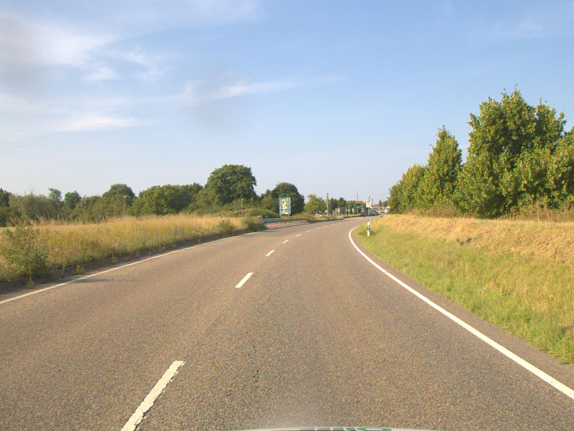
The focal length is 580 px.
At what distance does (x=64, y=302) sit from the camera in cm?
969

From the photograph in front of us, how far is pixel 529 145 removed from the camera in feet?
79.1

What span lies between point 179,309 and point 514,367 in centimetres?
525

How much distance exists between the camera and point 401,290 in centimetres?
1180

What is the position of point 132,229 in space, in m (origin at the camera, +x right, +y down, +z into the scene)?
(-6.02, 0.53, 22.94)

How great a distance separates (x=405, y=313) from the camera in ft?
29.6

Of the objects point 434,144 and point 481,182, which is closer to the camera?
point 481,182

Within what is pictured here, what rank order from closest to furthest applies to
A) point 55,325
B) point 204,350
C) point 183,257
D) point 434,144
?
point 204,350 < point 55,325 < point 183,257 < point 434,144

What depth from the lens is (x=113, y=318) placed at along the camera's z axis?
8.41 meters

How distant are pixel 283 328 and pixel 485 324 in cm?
290

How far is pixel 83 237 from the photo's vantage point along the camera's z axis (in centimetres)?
1773

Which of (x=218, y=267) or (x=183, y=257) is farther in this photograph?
(x=183, y=257)

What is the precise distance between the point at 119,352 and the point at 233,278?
7244mm

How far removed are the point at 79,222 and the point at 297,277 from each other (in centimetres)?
1031

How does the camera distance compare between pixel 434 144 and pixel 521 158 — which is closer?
pixel 521 158

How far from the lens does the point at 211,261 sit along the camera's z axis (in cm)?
1813

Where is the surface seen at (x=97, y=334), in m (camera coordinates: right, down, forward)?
(-2.36, 1.41, 7.32)

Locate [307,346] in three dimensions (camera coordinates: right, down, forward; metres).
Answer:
(0.24, 1.45, 6.71)

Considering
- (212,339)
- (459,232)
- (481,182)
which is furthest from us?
(481,182)

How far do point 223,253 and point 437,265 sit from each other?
8871 millimetres

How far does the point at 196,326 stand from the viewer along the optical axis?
786 cm

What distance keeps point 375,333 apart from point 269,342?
1.50 meters

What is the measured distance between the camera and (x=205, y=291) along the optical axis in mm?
11197
